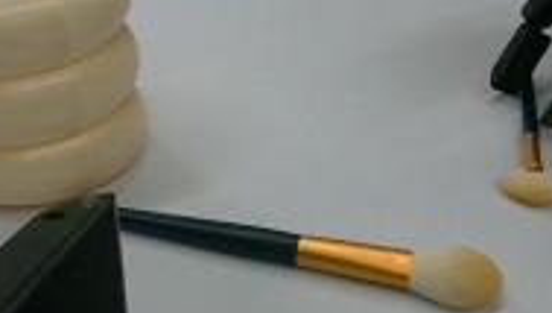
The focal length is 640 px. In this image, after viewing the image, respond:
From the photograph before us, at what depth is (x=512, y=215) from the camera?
29.0 cm

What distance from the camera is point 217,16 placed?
468mm

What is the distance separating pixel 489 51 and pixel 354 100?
12.3cm

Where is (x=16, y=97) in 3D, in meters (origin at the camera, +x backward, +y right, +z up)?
(-0.252, -0.100, 0.022)

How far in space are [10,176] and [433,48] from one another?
0.28 m

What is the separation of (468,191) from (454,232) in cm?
3.4

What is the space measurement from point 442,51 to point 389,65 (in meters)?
0.05

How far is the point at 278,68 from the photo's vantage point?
0.41 metres

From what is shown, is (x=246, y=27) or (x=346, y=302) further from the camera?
(x=246, y=27)

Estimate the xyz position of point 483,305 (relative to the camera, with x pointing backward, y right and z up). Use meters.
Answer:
(-0.241, 0.081, -0.058)

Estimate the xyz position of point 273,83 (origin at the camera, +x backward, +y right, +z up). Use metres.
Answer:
(-0.388, -0.001, 0.044)

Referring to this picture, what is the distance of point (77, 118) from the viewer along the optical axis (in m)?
0.27

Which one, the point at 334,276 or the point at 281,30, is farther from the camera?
the point at 281,30

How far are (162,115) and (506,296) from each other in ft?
0.67

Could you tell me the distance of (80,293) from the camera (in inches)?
3.28

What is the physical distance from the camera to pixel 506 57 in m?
0.36

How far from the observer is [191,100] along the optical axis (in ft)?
1.21

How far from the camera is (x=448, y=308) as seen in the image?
243 millimetres

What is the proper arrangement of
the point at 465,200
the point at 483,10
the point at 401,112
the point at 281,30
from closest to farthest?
1. the point at 465,200
2. the point at 401,112
3. the point at 281,30
4. the point at 483,10

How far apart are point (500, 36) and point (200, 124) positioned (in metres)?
0.24

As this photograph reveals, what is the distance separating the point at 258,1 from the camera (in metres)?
0.49

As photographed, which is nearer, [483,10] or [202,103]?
[202,103]

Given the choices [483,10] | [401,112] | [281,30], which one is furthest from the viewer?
[483,10]
